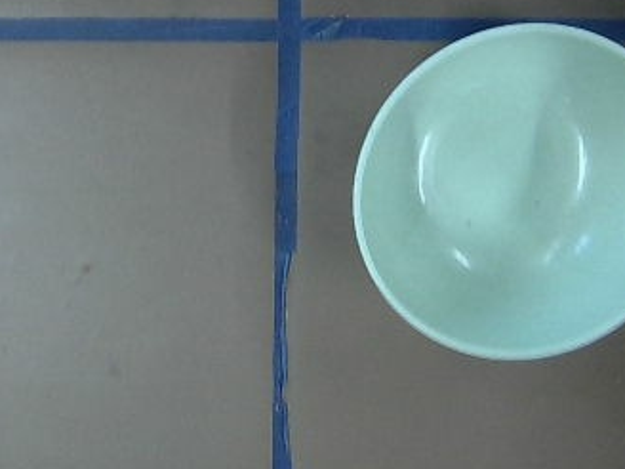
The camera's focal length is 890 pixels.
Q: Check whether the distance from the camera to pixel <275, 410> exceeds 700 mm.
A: No
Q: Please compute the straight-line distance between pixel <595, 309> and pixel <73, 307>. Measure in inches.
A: 9.3
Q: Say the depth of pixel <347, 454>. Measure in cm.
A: 45.0
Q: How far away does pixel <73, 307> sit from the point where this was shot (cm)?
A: 42.2
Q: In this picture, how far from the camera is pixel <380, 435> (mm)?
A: 447
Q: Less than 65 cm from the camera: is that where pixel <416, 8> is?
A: Yes
